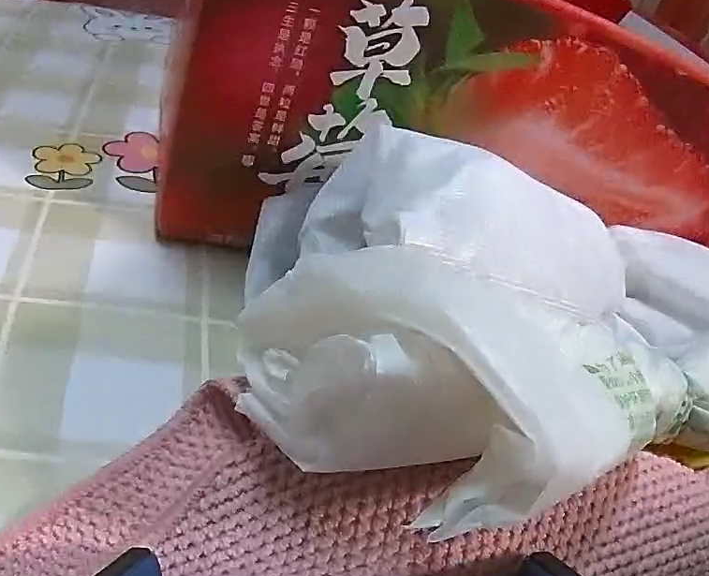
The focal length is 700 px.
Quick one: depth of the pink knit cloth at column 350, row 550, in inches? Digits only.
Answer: 5.5
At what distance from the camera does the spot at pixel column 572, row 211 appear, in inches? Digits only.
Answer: 8.5
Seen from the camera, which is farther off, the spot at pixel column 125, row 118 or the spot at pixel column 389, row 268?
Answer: spot at pixel column 125, row 118
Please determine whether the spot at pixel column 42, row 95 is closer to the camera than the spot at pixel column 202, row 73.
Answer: no
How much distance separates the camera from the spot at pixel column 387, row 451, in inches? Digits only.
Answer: 5.1
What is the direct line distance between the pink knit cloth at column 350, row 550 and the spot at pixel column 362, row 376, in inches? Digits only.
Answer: 1.7
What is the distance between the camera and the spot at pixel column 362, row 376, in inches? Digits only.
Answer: 4.8
